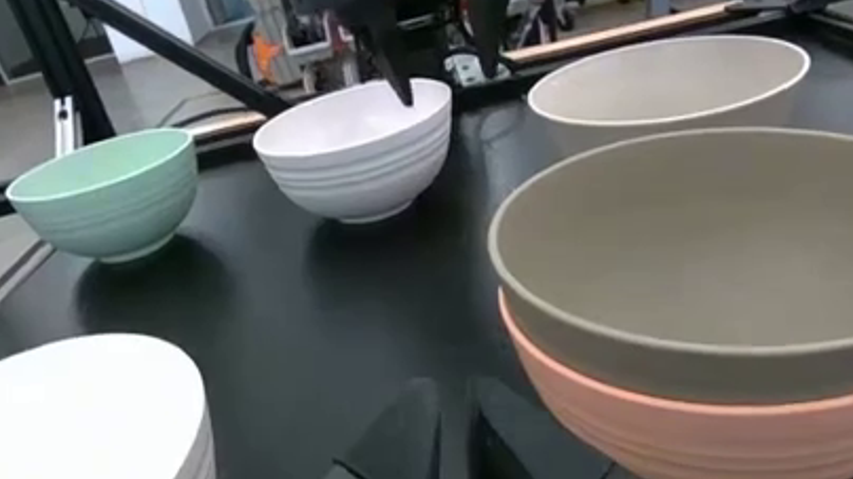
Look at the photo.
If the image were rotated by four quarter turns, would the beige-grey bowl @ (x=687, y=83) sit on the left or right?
right

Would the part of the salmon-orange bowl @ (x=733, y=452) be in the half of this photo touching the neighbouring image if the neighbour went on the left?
no

